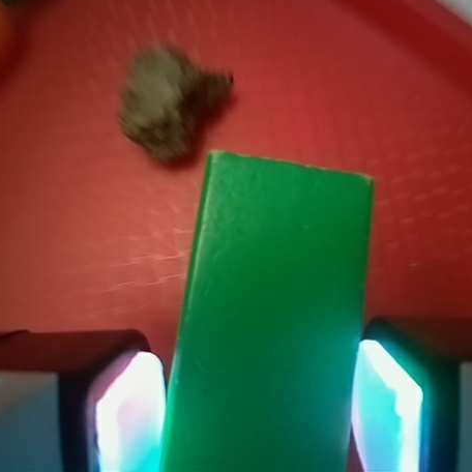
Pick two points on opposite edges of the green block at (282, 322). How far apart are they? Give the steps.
Real span ≈ 3.9 cm
Endpoints: (182, 310), (362, 332)
Span in the image = sqrt((362 - 182)^2 + (332 - 310)^2) = 181 px
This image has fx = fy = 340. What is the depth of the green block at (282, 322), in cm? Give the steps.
Depth = focal length * real span / span in the image = 340 * 3.9 / 181 = 7.3 cm
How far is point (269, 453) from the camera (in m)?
0.07
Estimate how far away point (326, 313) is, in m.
0.07
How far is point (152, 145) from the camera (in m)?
0.13
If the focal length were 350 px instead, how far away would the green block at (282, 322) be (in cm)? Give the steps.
Depth = focal length * real span / span in the image = 350 * 3.9 / 181 = 7.5 cm
